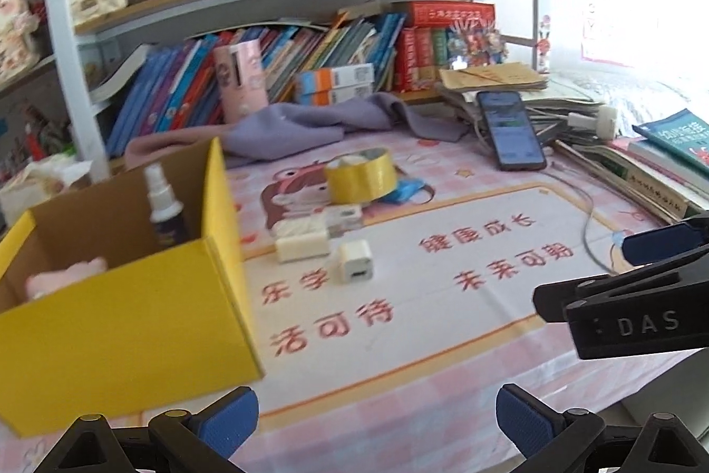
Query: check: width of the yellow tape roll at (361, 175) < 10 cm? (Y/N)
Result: Y
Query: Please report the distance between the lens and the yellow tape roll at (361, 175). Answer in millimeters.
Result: 407 mm
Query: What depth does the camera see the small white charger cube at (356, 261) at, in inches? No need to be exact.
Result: 13 in
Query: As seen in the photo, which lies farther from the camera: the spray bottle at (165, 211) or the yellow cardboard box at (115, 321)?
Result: The spray bottle
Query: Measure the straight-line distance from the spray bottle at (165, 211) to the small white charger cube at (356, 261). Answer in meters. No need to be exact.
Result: 0.18 m
